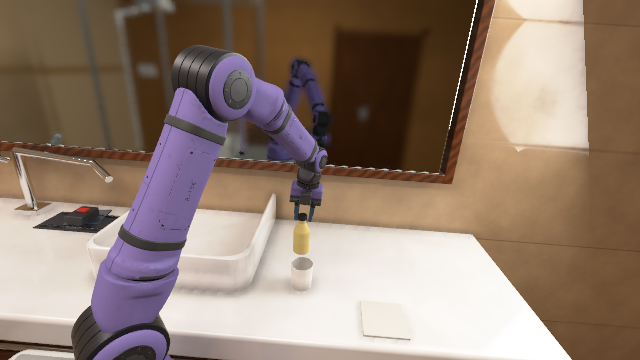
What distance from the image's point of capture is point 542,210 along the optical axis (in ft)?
4.366

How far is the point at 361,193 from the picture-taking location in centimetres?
134.3

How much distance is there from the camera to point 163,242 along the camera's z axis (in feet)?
1.556

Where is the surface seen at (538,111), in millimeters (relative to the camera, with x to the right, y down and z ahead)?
(856, -268, 1181)

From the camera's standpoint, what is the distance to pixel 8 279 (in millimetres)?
947

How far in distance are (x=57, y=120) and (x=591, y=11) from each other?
2.047 meters

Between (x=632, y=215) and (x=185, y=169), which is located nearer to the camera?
(x=185, y=169)

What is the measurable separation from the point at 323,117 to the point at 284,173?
0.316 meters

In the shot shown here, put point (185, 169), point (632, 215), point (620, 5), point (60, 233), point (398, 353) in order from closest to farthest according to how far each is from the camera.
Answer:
point (185, 169)
point (398, 353)
point (620, 5)
point (60, 233)
point (632, 215)

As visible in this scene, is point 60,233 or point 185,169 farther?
point 60,233

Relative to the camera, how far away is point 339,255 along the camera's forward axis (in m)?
1.174

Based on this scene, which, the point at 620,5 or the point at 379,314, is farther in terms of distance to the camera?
the point at 620,5

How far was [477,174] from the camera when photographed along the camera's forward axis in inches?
50.60

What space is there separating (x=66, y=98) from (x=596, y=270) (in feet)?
8.001

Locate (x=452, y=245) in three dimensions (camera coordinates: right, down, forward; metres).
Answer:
(0.568, 0.281, 1.292)

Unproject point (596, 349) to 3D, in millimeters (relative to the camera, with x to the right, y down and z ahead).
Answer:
(1471, 902, 1604)

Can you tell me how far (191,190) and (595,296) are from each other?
1.933 metres

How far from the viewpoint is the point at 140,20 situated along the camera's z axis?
107.2 cm

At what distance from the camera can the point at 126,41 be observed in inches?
43.30

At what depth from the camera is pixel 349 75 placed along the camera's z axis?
3.627ft

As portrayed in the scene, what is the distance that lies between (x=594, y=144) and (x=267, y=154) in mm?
1323

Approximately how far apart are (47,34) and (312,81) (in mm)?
985

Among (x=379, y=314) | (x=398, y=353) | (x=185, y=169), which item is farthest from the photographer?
(x=379, y=314)
